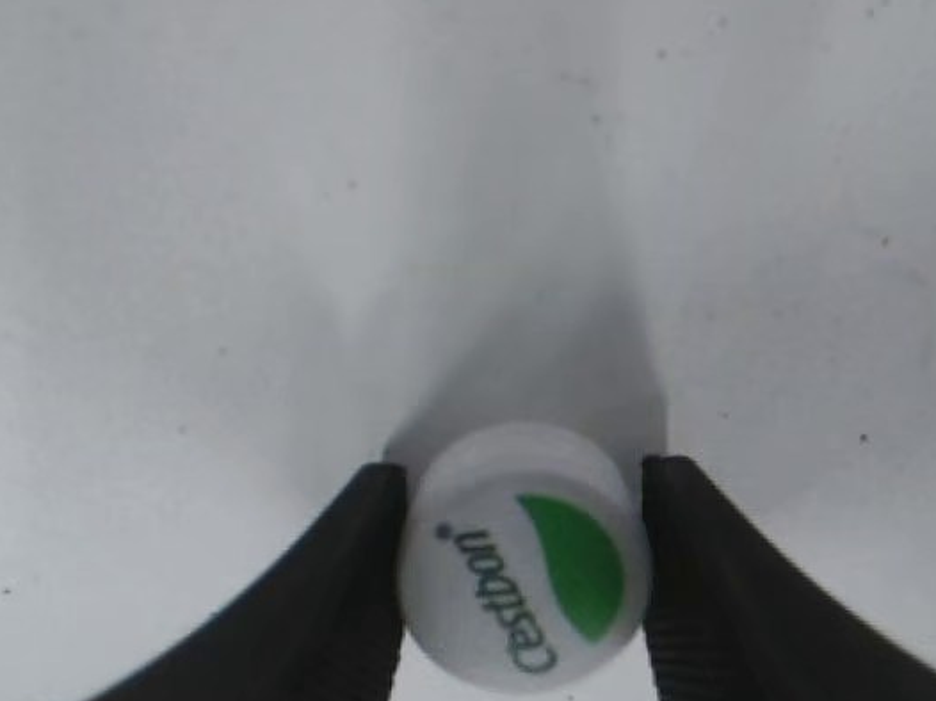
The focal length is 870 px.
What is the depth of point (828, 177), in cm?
10.3
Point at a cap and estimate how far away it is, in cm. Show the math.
Position in the image: (524, 554)
Edge pixels: (524, 424), (524, 692)
Span in the image = 692 - 424 = 268 px
Real span: about 3.3 cm
Depth = focal length * real span / span in the image = 870 * 3.3 / 268 = 10.7 cm
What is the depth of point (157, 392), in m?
0.11
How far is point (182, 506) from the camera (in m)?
0.12
